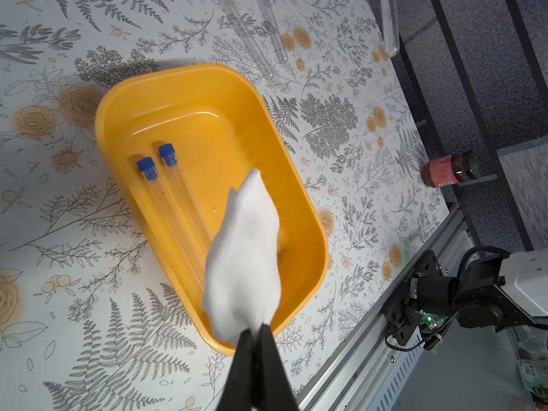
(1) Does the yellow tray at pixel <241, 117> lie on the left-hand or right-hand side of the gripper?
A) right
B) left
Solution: B)
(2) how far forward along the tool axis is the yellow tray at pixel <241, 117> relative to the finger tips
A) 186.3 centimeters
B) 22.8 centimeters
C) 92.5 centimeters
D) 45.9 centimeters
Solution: B)
